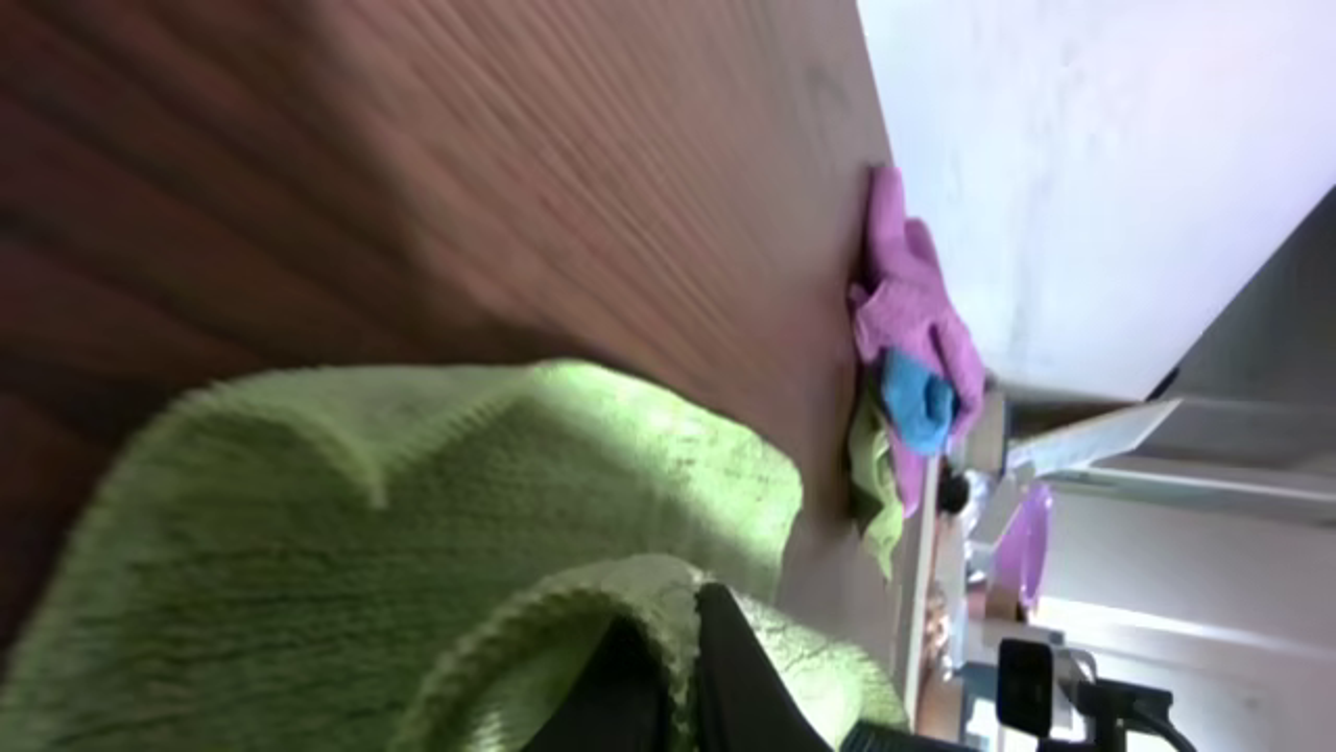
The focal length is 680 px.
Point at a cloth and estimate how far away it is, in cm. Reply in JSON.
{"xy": [915, 389], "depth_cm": 50.2}
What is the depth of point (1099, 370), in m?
1.196
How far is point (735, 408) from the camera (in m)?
0.292
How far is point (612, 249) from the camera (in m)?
0.191
